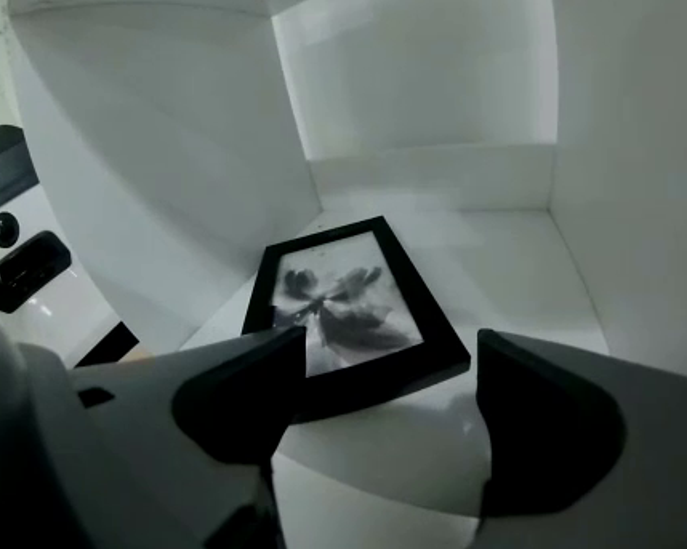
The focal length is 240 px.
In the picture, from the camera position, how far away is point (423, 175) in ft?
0.686

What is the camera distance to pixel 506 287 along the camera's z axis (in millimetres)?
141

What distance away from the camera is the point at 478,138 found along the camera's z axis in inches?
7.27

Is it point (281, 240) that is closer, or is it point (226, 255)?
point (226, 255)

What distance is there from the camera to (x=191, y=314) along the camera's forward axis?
18.1cm

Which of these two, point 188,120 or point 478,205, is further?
point 478,205

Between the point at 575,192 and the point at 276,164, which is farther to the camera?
the point at 276,164

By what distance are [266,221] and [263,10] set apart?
0.198 meters

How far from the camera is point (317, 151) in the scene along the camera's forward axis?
10.53 inches

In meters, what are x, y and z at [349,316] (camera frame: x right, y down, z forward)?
(0.004, 0.027, 0.157)

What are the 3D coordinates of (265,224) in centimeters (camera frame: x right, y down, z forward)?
(-7.4, -4.4, 22.4)

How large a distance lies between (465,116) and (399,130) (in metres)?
0.069

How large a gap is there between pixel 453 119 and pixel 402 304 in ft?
0.597

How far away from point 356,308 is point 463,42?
9.48 inches

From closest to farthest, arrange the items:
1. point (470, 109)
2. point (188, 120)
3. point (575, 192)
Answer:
point (575, 192) → point (188, 120) → point (470, 109)

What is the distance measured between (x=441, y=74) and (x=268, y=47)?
16.9 cm

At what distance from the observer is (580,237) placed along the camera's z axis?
0.370 ft

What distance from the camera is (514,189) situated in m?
0.175

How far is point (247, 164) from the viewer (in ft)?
0.629

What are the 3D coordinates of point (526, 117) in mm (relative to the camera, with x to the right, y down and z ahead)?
(166, -138, 150)

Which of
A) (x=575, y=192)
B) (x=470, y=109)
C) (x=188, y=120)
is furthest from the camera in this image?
(x=470, y=109)

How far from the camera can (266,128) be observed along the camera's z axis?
0.197m

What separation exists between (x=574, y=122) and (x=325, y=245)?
22.1 cm
